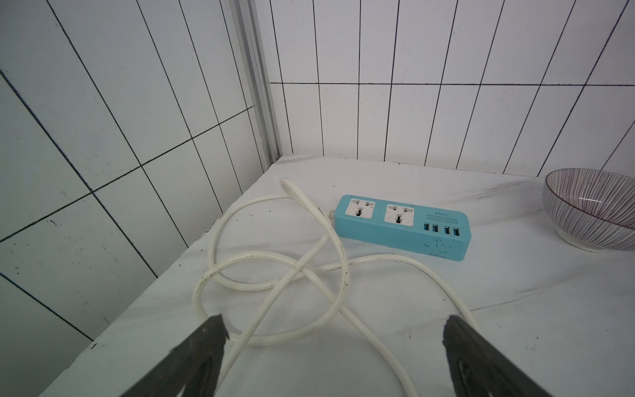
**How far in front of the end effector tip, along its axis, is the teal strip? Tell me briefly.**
14.9 cm in the pointing direction.

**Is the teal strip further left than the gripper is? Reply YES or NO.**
NO

